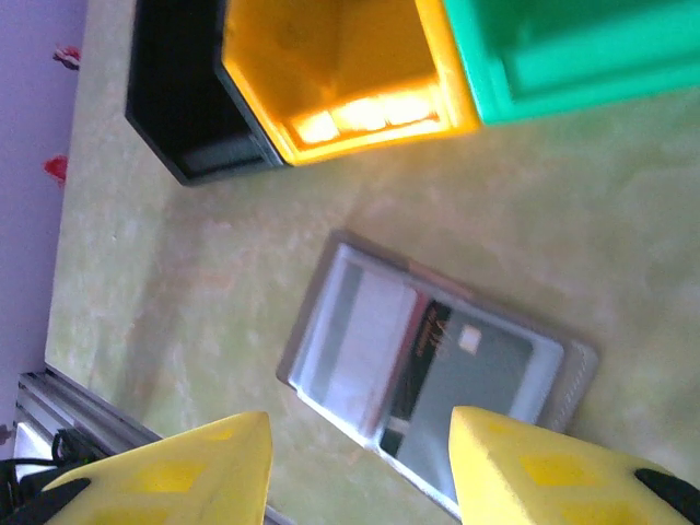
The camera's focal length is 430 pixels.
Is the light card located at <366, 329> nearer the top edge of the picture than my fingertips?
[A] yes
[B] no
A
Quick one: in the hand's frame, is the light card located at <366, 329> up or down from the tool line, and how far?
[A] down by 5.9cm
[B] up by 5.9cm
A
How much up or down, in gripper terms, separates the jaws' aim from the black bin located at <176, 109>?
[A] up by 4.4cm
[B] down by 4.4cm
A
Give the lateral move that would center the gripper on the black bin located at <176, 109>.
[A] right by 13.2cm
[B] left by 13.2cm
B
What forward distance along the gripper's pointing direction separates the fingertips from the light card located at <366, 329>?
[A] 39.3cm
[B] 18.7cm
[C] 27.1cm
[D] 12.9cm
D
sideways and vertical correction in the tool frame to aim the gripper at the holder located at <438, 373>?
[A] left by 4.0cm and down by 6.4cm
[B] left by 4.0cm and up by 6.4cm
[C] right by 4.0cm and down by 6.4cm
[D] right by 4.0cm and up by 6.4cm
C
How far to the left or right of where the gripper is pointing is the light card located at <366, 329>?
right by 0.6cm
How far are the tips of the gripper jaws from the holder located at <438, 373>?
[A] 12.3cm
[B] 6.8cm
A
